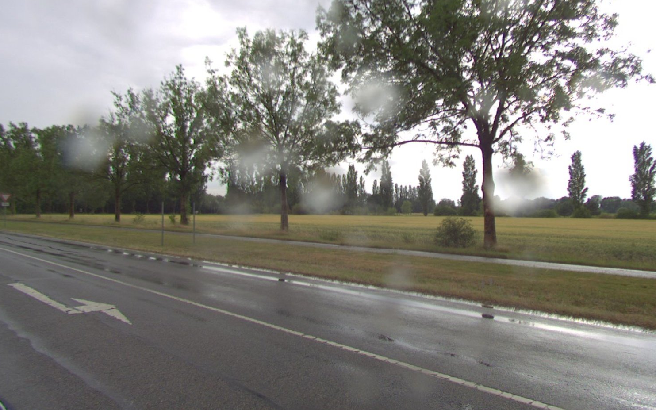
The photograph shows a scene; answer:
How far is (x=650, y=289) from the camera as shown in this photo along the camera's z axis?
845cm

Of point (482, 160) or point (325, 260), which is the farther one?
point (482, 160)

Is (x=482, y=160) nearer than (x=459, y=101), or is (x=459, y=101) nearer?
(x=459, y=101)

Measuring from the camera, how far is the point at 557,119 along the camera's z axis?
1227 centimetres

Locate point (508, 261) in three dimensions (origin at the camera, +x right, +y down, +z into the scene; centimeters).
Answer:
(615, 187, 1464)

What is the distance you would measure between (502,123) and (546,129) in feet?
7.70

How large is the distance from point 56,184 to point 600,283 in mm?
58389

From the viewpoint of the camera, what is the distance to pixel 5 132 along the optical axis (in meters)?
64.7

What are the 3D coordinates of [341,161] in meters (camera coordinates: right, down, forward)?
(0.60, -1.84, 19.13)

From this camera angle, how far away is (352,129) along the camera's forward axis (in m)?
20.6

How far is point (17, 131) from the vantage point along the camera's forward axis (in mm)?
62933

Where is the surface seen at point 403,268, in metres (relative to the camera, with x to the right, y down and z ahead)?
(2.11, 1.72, 12.17)

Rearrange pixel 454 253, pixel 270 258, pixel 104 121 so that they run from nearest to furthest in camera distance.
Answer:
1. pixel 270 258
2. pixel 454 253
3. pixel 104 121

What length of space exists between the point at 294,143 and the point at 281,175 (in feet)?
9.99

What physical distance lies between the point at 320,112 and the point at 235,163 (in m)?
6.64

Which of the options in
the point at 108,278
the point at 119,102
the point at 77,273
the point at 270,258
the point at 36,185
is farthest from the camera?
the point at 36,185

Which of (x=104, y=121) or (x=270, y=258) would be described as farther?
(x=104, y=121)

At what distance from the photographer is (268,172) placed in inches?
1026

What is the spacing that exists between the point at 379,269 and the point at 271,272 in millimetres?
2918

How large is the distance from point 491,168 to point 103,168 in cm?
3734

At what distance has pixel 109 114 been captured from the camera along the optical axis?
156 ft

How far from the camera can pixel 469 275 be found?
10742mm

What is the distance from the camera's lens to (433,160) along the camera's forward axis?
22.3m
